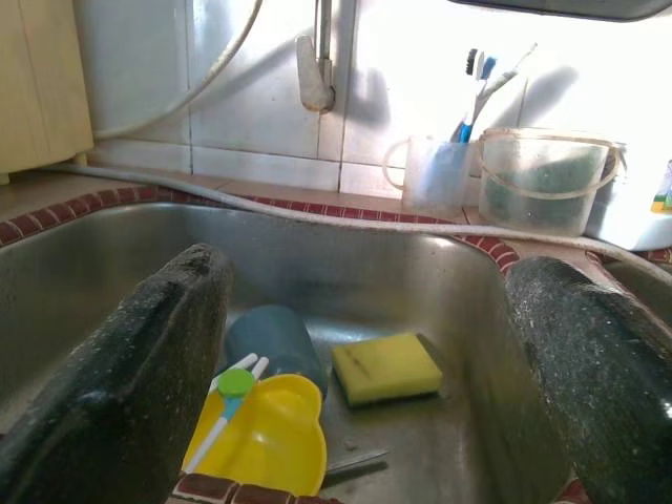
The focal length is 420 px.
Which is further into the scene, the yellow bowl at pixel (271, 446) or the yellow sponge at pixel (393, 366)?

the yellow sponge

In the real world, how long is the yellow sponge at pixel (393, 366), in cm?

9.4 cm

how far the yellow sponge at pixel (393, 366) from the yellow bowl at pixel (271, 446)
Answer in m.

0.163 m

